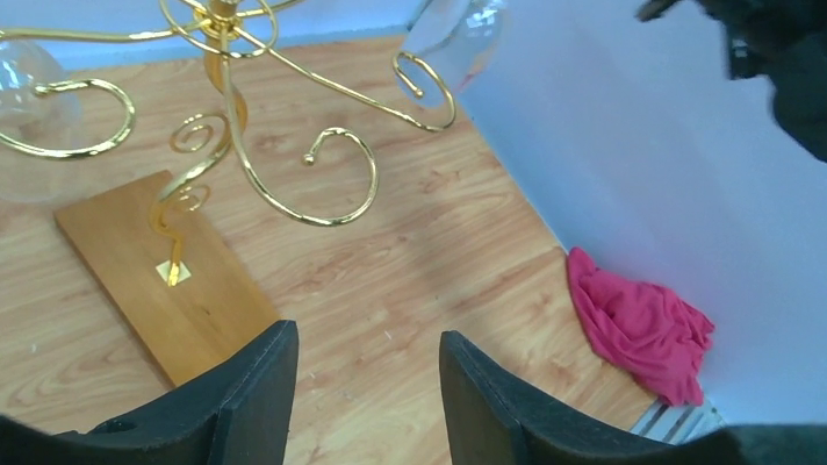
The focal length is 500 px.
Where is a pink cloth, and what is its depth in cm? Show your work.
Pixel: (640, 322)
Edge pixels: (566, 272), (700, 370)
Size in the image = sqrt((700 - 566)^2 + (370 - 272)^2) = 166 px
True size ≈ 22.9 cm
Distance from the camera = focal length * true size / size in the image = 500 * 22.9 / 166 = 69.0 cm
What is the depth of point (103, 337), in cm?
45.2
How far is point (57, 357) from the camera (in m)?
0.43
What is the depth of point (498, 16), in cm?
37.8
